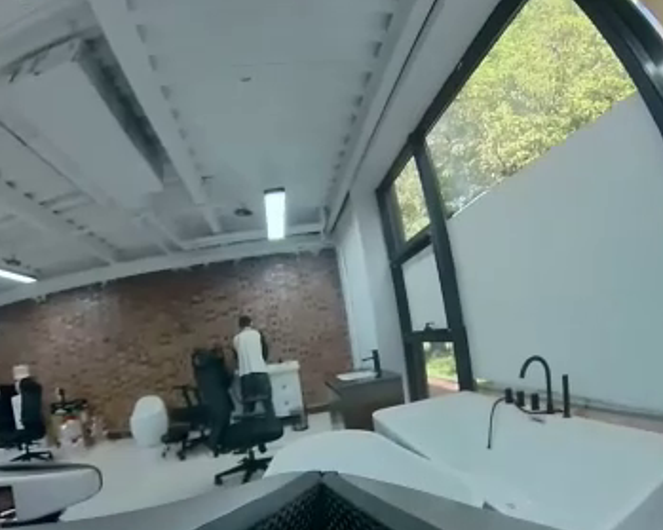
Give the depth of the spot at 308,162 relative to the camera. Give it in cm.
Around 379.5 cm.
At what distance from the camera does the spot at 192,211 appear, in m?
Around 4.049 m.
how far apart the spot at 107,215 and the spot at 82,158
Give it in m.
Around 1.941 m.
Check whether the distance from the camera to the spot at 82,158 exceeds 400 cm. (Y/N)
N.
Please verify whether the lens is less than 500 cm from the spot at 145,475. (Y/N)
Y.
